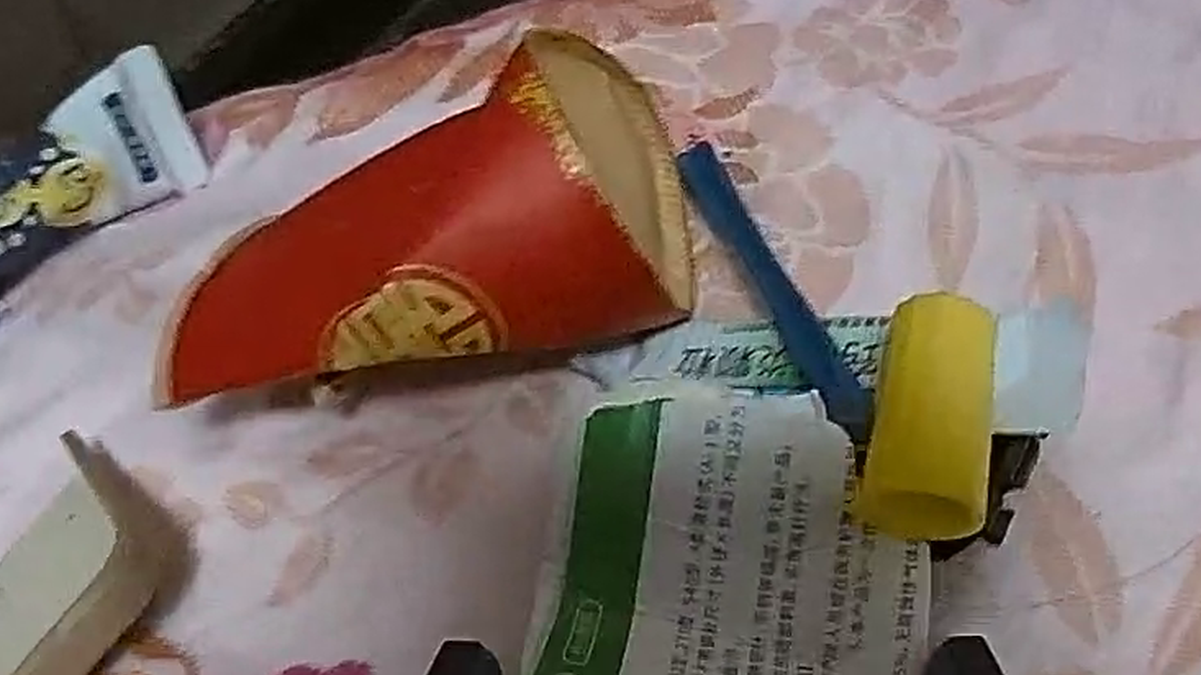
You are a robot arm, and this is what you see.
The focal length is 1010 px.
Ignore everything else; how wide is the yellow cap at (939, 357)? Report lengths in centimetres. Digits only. 1.5
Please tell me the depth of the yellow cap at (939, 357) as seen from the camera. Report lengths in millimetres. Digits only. 124
